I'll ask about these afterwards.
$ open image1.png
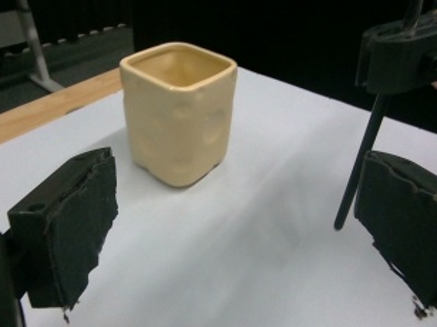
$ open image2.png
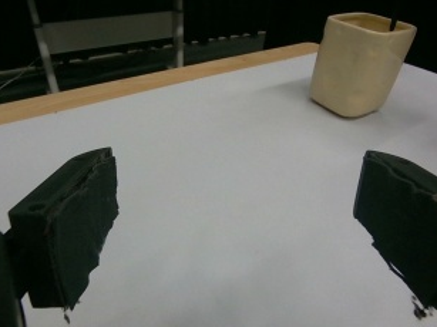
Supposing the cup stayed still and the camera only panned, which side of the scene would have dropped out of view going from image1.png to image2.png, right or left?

right

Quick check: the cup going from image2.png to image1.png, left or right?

left

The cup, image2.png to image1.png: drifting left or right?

left

